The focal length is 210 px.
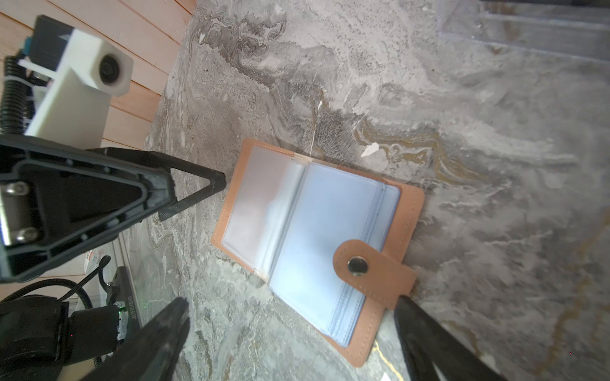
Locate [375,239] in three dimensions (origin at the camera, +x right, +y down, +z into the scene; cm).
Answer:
(4.9, 2.9, 12.6)

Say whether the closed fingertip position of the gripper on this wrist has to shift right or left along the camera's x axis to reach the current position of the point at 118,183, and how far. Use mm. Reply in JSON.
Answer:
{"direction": "left", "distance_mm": 89}

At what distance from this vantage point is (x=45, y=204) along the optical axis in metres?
0.094

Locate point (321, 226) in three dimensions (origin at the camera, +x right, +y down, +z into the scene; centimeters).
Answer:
(2.0, 2.5, 14.5)

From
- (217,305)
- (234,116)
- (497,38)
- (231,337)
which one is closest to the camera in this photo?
(497,38)

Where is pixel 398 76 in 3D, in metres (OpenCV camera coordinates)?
(0.072, -0.071, 0.145)

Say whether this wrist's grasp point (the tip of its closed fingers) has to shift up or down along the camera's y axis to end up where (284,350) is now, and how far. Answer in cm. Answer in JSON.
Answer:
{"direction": "down", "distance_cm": 6.2}

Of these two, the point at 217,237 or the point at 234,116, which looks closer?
the point at 217,237

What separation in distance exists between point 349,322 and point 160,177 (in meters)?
0.129

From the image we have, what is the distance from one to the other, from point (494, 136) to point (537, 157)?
0.060ft

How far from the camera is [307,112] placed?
7.50 inches

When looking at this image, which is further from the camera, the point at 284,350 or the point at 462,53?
the point at 284,350

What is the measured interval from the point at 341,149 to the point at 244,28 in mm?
239

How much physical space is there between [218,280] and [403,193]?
0.194 meters

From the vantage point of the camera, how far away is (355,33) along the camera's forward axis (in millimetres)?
174

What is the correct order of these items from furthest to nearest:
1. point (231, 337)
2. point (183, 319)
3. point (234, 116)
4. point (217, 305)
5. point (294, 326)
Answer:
point (234, 116) → point (217, 305) → point (231, 337) → point (294, 326) → point (183, 319)

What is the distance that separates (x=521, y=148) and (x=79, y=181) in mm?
213

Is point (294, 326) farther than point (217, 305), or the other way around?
point (217, 305)

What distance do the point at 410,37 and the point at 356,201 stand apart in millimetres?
112

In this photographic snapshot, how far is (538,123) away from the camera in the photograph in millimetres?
100

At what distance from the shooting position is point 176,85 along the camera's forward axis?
0.411m

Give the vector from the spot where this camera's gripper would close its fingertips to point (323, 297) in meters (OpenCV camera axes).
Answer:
(0.019, 0.015, 0.042)

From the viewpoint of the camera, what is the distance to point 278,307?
0.559 feet

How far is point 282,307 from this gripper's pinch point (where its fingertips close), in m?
0.082

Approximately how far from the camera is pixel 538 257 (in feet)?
0.302

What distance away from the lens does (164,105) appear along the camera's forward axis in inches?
17.00

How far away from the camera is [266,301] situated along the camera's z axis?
17.8 centimetres
